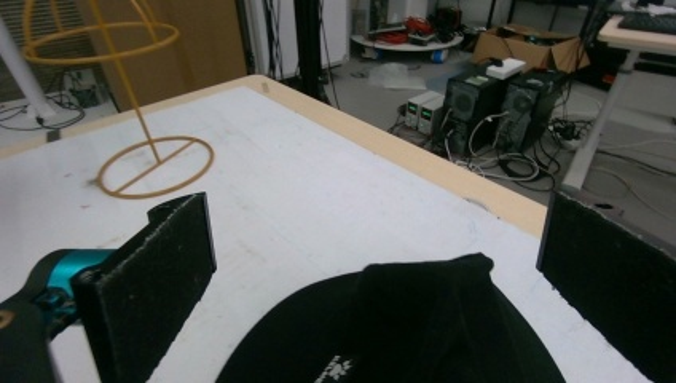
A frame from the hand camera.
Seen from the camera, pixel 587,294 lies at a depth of 7.4 cm.
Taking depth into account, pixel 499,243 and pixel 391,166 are 18.1 cm apart.
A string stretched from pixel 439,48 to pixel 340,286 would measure 292.9 cm.
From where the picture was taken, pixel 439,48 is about 283.2 cm away.
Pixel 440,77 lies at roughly 261.5 cm from the camera.
